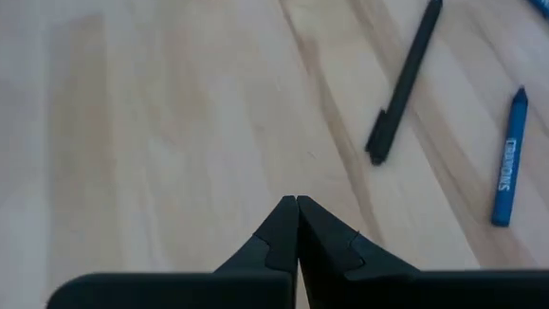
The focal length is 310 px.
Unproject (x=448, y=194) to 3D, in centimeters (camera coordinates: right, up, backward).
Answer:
(9.5, -2.2, -16.8)

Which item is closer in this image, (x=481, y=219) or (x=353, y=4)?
(x=481, y=219)

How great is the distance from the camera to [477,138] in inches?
7.01

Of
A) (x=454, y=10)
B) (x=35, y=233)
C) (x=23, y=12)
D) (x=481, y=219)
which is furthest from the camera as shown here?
(x=23, y=12)

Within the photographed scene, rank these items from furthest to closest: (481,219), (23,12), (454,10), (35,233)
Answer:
(23,12) → (454,10) → (35,233) → (481,219)

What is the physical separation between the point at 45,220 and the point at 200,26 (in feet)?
0.556

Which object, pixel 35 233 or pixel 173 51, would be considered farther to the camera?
pixel 173 51

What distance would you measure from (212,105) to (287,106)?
0.050 meters

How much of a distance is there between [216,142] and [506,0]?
220 millimetres

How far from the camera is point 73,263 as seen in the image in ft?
0.573

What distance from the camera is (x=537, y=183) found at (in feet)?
0.543

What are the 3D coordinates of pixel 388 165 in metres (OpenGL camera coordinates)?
(0.065, -0.006, -0.178)

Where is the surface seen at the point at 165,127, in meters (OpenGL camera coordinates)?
(-0.073, 0.018, -0.203)

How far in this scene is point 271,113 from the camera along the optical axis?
19.8 centimetres

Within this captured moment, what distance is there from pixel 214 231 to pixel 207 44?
136mm

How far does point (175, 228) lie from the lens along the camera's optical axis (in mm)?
177

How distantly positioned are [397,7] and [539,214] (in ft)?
0.515

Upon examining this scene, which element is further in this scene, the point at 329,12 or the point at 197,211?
the point at 329,12

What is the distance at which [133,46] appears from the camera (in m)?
0.232

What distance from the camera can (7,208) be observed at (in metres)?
0.193

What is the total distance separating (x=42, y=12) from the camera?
257 millimetres

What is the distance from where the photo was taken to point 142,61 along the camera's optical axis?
226mm

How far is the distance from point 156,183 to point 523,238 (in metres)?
0.204
